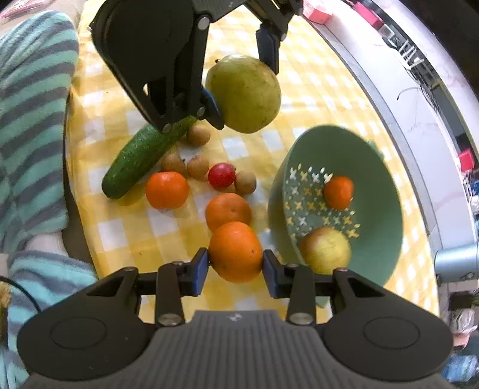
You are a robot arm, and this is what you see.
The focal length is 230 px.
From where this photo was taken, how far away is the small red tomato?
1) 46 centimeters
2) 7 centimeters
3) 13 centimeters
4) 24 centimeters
4
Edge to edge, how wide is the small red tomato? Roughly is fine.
3 centimeters.
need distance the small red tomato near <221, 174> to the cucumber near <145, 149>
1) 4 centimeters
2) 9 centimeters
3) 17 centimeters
2
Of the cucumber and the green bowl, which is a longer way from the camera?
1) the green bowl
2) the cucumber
1
